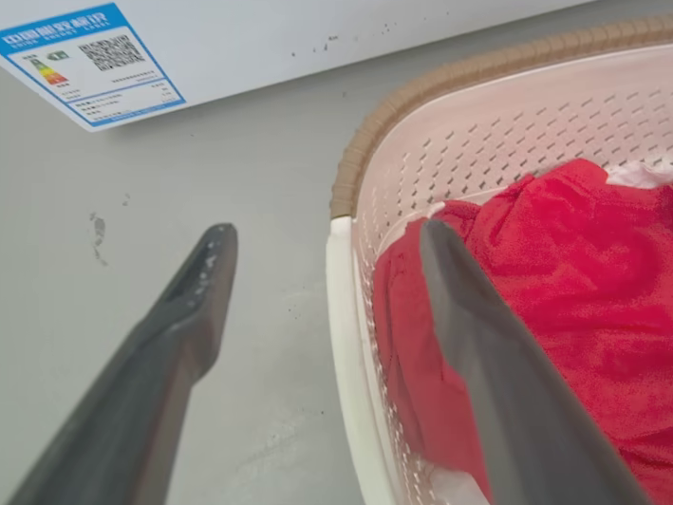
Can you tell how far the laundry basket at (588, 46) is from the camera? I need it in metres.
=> 0.215 m
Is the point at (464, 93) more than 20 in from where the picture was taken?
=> no
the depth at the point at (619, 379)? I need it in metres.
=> 0.263 m
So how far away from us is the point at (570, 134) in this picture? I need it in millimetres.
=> 286 mm
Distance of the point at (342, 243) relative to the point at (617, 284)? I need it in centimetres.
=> 19.8 cm
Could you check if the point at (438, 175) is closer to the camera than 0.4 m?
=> yes
